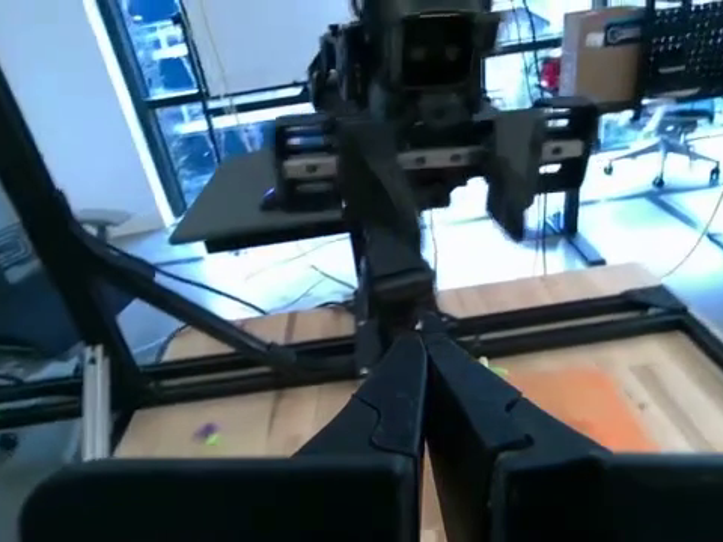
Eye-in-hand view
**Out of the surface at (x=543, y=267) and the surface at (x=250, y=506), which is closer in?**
The closer one is the surface at (x=250, y=506).

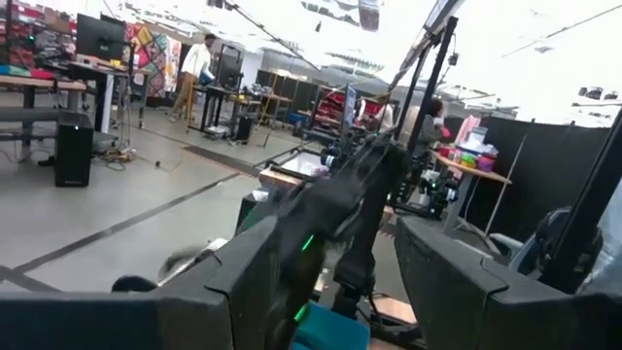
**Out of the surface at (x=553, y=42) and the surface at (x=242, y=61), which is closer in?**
The closer one is the surface at (x=553, y=42).

